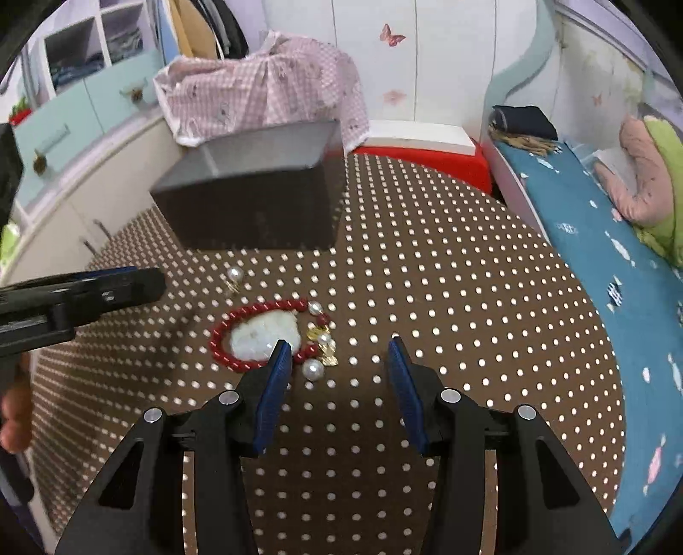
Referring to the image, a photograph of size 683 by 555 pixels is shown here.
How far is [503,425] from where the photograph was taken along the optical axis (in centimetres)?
6.2

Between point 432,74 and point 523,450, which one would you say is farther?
point 432,74

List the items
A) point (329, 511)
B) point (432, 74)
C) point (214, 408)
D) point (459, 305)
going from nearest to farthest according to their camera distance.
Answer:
point (214, 408) < point (329, 511) < point (459, 305) < point (432, 74)

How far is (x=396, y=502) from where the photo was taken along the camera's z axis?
3.50 inches

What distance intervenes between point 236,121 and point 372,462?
2.689 feet

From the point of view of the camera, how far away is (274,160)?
15.0cm

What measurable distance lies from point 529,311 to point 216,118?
901 millimetres

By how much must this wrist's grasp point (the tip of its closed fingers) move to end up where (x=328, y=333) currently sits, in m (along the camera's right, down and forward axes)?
(-0.005, -0.010, 0.014)

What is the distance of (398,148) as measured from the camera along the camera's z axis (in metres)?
1.047

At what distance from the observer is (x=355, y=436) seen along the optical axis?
11.3 centimetres

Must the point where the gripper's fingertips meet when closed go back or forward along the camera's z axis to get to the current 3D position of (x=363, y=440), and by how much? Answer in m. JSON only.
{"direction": "back", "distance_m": 0.018}

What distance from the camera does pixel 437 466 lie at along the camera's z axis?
97 mm

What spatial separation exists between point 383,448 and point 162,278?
5.73 inches

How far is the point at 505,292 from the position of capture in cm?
15.1

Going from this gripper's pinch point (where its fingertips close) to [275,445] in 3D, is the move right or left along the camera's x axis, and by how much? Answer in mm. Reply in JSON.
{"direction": "left", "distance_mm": 32}

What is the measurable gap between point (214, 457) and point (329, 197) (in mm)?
154

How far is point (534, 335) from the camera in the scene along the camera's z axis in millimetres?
129

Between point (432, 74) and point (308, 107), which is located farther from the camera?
point (432, 74)

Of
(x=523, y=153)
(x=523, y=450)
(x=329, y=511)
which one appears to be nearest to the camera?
(x=523, y=450)

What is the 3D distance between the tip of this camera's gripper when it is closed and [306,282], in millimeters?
63

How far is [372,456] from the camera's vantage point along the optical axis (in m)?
0.106

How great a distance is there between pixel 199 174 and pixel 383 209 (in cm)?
14.9

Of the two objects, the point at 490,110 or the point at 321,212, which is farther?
the point at 490,110

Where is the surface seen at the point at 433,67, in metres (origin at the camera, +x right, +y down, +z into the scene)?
(0.486, -1.087, 0.918)

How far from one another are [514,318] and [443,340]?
0.175 ft

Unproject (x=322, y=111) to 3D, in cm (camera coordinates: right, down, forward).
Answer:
(-5.1, -62.1, 80.0)

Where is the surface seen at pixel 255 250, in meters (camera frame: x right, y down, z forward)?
(-0.064, -0.026, 0.200)
